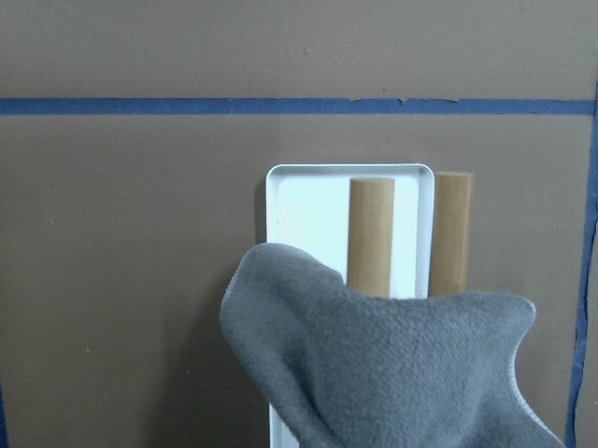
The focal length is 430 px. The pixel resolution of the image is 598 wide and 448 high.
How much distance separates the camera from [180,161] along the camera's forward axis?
0.27 meters

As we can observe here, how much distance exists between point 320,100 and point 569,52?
16.5 centimetres

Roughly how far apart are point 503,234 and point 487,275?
0.098 feet

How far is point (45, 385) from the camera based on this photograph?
281 mm

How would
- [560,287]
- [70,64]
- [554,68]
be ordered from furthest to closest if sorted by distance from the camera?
[560,287]
[554,68]
[70,64]

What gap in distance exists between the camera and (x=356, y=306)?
14.2 cm

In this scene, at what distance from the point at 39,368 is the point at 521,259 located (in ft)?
1.07

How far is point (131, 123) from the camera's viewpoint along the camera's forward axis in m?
0.26

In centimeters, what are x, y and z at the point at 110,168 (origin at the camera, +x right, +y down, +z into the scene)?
(-11.5, -3.6, 26.6)

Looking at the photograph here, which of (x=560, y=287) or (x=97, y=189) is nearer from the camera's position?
(x=97, y=189)

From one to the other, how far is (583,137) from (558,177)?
31 mm

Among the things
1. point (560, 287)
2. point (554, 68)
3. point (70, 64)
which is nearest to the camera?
point (70, 64)

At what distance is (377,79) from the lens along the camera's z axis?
0.890 feet

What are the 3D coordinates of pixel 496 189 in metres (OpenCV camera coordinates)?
(0.131, -0.024, 0.288)

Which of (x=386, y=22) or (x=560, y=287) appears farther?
(x=560, y=287)

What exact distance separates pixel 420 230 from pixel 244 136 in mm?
129

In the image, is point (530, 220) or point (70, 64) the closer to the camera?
point (70, 64)

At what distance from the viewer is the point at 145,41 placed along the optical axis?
0.26 m

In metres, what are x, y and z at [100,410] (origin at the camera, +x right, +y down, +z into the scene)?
(-0.132, 0.122, 0.287)

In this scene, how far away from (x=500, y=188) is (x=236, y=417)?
235mm

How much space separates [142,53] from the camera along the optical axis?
25.8cm

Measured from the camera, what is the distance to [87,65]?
0.26 metres

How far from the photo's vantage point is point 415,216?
0.28 meters
